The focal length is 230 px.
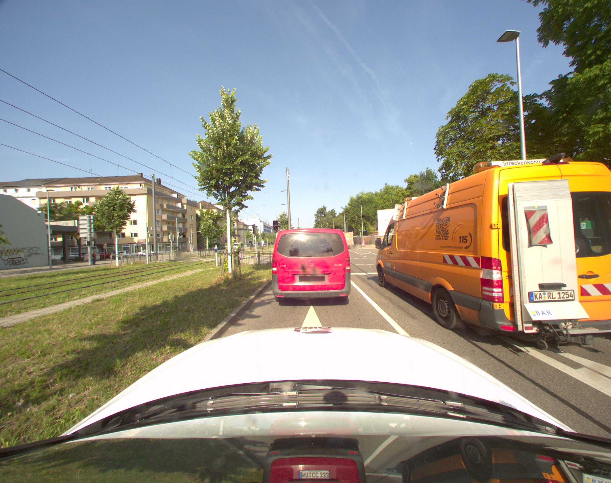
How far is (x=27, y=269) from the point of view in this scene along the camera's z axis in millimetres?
24964

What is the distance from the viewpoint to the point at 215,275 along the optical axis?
34.4ft

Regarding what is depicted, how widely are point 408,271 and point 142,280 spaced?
1075cm

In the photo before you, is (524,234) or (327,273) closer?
(524,234)

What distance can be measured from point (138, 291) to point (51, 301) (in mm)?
1946

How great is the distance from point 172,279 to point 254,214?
1505cm

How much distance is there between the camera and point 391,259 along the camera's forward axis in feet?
21.7

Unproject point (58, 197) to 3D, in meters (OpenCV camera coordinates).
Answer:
(-56.92, -9.55, 51.75)

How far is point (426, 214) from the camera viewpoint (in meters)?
4.71

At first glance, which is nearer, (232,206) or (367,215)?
(232,206)

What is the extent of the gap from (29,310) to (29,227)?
35195 millimetres

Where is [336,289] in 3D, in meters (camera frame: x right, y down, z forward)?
(0.59, 1.09, 5.09)

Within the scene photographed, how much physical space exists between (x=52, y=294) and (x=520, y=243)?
12.2 meters

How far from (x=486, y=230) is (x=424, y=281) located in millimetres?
1867

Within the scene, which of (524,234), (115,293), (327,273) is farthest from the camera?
(115,293)

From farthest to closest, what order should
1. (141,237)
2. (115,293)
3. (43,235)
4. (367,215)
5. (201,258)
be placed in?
1. (367,215)
2. (141,237)
3. (43,235)
4. (201,258)
5. (115,293)

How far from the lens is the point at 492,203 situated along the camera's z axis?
10.2ft

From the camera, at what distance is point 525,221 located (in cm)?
285

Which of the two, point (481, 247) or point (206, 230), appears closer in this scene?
point (481, 247)

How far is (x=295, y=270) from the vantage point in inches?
201

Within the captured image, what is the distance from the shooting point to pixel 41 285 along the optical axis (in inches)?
397

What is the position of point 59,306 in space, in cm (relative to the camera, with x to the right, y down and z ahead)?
(-631, 166, 575)

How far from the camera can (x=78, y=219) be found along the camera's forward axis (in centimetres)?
3687
